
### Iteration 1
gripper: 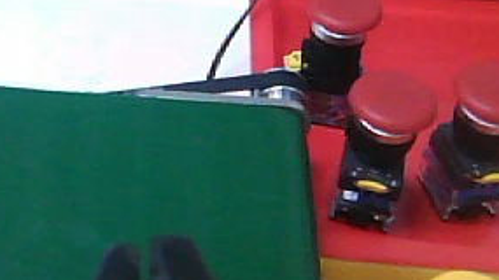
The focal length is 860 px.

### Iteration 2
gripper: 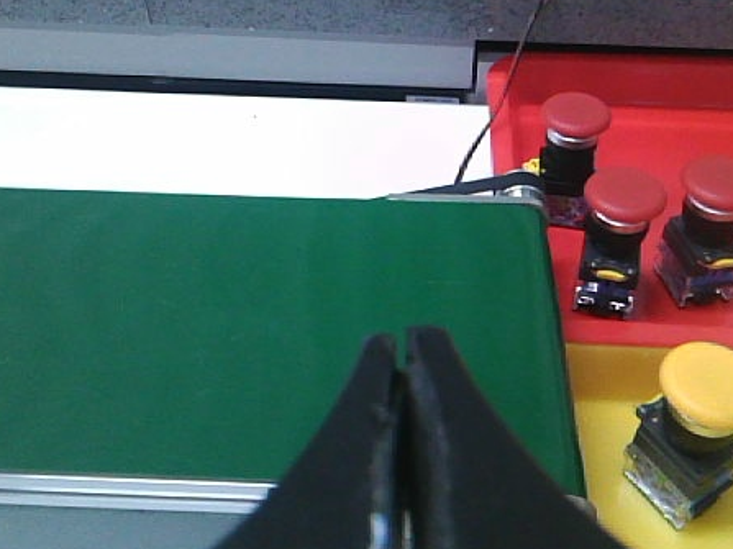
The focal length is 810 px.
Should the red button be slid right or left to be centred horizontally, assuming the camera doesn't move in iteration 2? left
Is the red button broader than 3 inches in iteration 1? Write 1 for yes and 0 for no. 0
